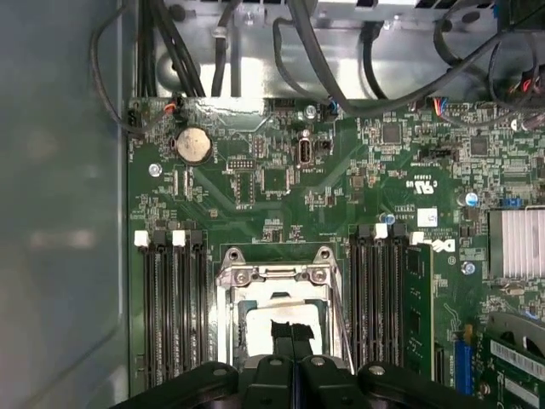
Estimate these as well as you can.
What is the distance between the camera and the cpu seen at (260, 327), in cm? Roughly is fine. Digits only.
20
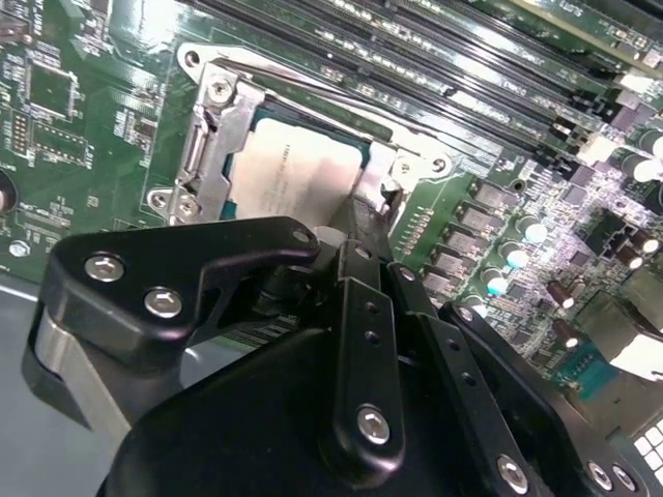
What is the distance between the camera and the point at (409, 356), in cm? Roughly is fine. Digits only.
10
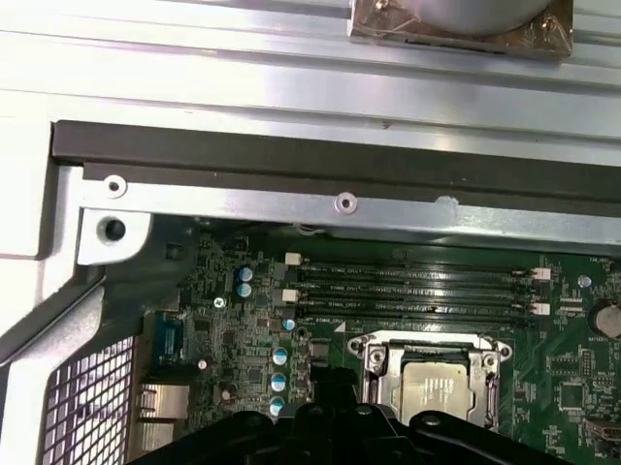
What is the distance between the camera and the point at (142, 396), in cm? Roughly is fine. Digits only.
20
